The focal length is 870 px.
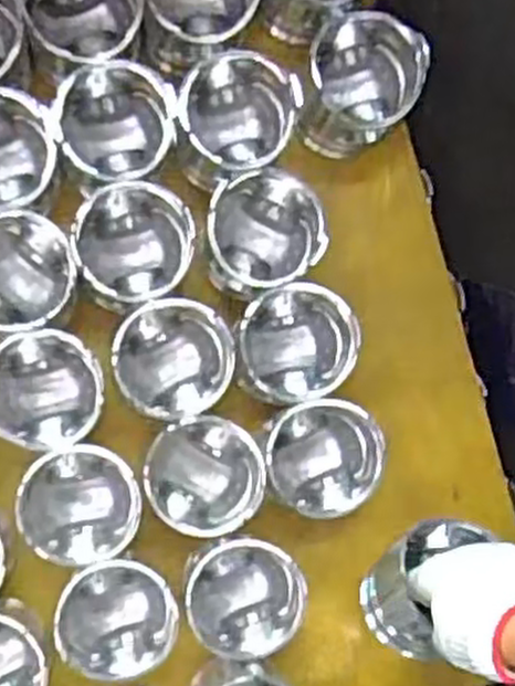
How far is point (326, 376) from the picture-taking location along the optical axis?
694 mm

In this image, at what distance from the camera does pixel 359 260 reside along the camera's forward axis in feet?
2.554

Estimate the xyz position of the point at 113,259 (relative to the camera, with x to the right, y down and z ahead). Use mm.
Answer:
(-119, -69, 720)

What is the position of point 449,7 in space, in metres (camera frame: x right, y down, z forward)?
(0.146, -0.256, 0.709)

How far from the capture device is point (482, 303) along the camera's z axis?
785 mm

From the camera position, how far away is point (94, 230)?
708 mm

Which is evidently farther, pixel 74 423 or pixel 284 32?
pixel 284 32

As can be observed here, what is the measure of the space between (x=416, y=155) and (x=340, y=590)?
0.384 metres

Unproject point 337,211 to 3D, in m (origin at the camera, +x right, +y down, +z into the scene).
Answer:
(0.070, -0.114, 0.786)

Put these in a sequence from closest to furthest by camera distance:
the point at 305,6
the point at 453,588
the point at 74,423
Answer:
the point at 453,588
the point at 74,423
the point at 305,6

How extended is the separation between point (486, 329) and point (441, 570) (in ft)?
0.945

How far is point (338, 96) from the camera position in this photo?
0.759 metres

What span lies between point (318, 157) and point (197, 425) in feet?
0.894

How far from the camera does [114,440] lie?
702mm

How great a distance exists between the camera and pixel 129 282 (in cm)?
67.6

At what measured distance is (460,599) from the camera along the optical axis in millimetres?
530

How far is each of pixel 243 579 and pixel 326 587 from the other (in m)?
0.080

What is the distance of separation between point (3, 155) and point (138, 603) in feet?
1.240

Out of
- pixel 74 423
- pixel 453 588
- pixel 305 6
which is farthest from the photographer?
pixel 305 6

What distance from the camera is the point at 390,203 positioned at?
0.779m

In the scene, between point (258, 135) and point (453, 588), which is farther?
point (258, 135)

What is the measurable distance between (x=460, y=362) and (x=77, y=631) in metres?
0.397

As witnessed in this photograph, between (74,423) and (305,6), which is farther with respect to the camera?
(305,6)
